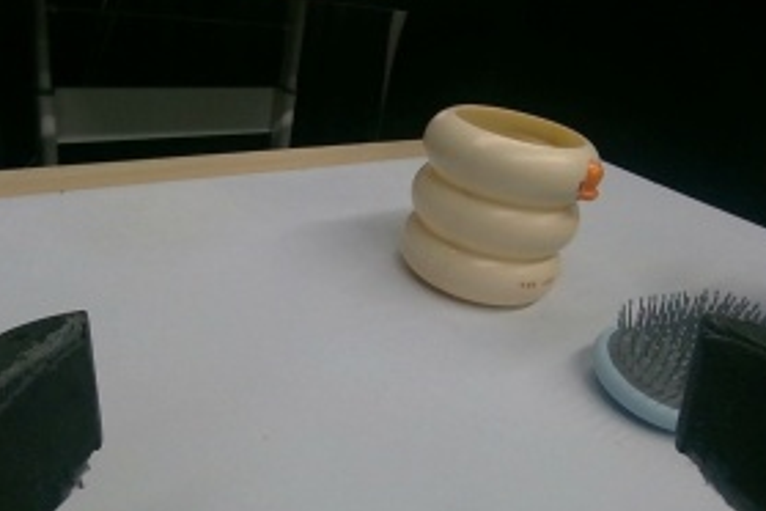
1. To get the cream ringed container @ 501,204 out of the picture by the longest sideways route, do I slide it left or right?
left
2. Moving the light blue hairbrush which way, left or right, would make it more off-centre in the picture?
right
